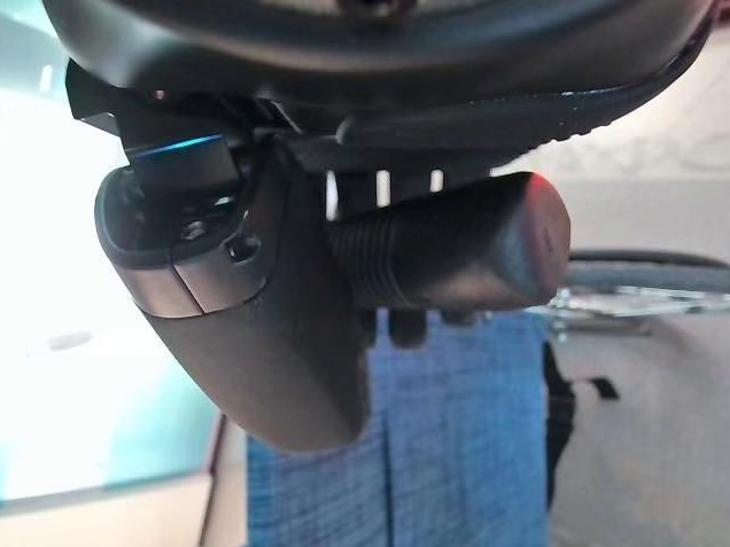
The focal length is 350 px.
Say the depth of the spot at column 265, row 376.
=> The camera is 6.9 centimetres from the spot at column 265, row 376.
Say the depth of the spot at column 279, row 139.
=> The camera is 6.2 centimetres from the spot at column 279, row 139.
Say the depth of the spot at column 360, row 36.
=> The camera is 4.1 centimetres from the spot at column 360, row 36.
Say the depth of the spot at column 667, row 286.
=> The camera is 36.7 centimetres from the spot at column 667, row 286.
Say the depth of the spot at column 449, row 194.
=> The camera is 9.2 centimetres from the spot at column 449, row 194.
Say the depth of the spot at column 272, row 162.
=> The camera is 5.9 centimetres from the spot at column 272, row 162.
